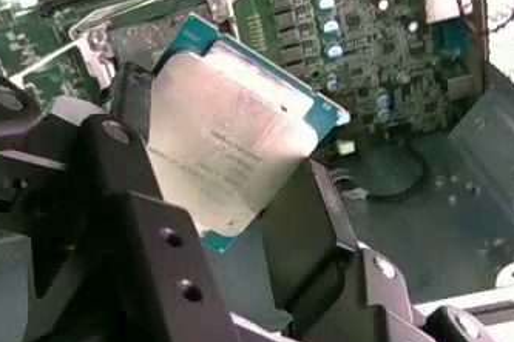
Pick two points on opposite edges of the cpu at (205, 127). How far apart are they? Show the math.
Physical span: about 4.1 cm
Edge pixels: (152, 92), (285, 179)
Span in the image = sqrt((285 - 152)^2 + (179 - 92)^2) = 159 px
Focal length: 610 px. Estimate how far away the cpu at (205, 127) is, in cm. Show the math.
Distance from the camera = focal length * physical span / span in the image = 610 * 4.1 / 159 = 15.7 cm
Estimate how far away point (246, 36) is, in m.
0.349
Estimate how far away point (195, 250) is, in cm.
9.0
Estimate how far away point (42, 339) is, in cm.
7.5
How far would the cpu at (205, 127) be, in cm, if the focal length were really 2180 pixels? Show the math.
Distance from the camera = focal length * physical span / span in the image = 2180 * 4.1 / 159 = 56.2 cm
